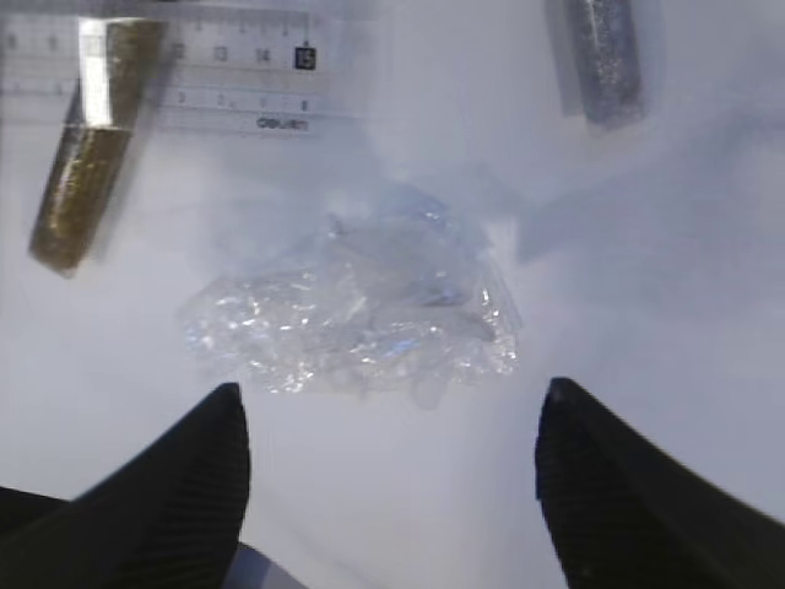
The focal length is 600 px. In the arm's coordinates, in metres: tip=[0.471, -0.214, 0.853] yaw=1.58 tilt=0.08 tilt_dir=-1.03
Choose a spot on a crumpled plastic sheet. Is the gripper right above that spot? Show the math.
Crumpled plastic sheet: pixel (356, 313)
Where the gripper would land: (399, 266)
Offset right in the picture ~ -0.013 m
Offset up in the picture ~ -0.015 m
Picture right, in the arm's axes = (cos(yaw), sin(yaw)) = (cos(1.58), sin(1.58)) = (-0.009, 1.000)
Picture up, in the arm's axes = (-sin(yaw), cos(yaw)) = (-1.000, -0.009)
Move = offset right * picture right + offset up * picture up = -0.013 * (-0.009, 1.000) + (-0.015) * (-1.000, -0.009) = (0.015, -0.013) m
Target = tip + move = (0.471, -0.214) + (0.015, -0.013) = (0.486, -0.227) m
Length of the move = sqrt(0.015**2 + (-0.013)**2) = 0.01985 m
Lined up (within 0.02 m)? 0.01985 < 0.02, so yes
